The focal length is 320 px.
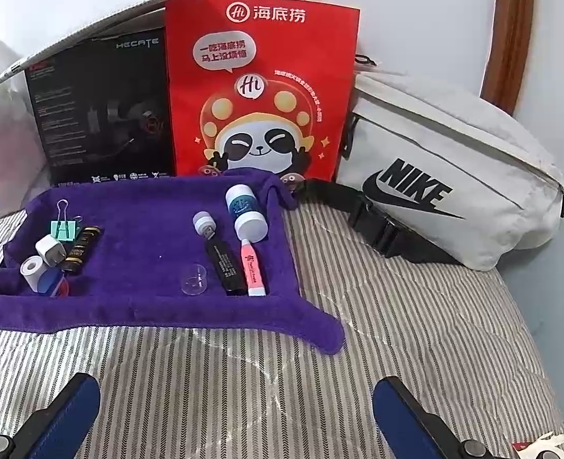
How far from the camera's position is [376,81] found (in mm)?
375

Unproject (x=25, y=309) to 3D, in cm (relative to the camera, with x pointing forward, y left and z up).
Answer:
(23.1, 24.8, -6.8)

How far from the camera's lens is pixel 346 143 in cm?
43.5

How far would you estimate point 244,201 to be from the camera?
373mm

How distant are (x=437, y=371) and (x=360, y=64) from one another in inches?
15.10

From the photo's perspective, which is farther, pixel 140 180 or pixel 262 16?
pixel 140 180

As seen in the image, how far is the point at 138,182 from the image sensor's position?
397 millimetres

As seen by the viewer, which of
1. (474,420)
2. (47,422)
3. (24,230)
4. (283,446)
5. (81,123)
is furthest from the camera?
(81,123)

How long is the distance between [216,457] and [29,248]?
1.083ft

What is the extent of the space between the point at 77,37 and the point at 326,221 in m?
0.380

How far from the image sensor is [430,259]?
388mm

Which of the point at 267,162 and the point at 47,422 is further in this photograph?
the point at 267,162

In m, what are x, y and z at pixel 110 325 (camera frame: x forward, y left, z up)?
(0.260, 0.161, -0.087)

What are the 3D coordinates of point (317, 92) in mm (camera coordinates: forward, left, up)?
(386, -50, 177)

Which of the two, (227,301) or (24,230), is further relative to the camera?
(24,230)

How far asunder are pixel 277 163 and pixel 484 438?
0.414 metres

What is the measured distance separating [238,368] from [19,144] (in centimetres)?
43.7

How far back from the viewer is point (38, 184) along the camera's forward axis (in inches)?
15.99

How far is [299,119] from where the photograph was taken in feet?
1.325

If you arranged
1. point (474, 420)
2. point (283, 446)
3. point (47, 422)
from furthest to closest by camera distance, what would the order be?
point (474, 420) > point (283, 446) > point (47, 422)

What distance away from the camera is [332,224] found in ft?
1.396

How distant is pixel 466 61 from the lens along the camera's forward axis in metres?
0.463

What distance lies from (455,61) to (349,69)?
0.880 ft
